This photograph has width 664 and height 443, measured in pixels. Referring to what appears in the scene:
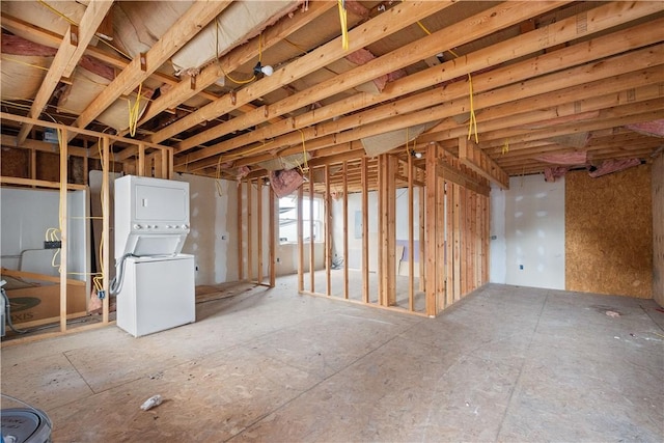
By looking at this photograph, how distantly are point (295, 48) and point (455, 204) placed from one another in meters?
3.45

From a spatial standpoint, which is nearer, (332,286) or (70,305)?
(70,305)

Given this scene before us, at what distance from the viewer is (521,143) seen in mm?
4062

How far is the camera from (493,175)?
5.05 m

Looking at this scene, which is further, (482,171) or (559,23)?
(482,171)

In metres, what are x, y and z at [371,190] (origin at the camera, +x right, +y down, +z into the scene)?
(1.07, -0.83, 8.17)

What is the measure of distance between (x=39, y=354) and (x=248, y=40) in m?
3.41

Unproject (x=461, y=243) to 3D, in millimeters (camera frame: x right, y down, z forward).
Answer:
(2046, 345, 4844)

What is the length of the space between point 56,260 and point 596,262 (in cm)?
848

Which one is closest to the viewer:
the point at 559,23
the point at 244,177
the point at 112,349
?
the point at 559,23

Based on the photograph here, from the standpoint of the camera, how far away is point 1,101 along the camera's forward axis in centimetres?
308

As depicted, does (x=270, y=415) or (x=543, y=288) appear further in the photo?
(x=543, y=288)

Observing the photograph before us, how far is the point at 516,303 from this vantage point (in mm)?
4770

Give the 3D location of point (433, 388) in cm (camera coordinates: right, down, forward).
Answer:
(76, 125, 229)

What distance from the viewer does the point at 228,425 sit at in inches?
73.6

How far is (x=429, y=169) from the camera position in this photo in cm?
404

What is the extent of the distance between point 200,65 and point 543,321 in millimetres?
4657

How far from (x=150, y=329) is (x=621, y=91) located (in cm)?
510

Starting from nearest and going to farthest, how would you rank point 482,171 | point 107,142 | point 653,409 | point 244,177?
point 653,409
point 107,142
point 482,171
point 244,177

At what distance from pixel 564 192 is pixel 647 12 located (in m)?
5.14

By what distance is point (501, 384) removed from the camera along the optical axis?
7.72ft

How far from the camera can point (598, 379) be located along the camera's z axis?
2432mm

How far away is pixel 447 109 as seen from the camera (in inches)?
113
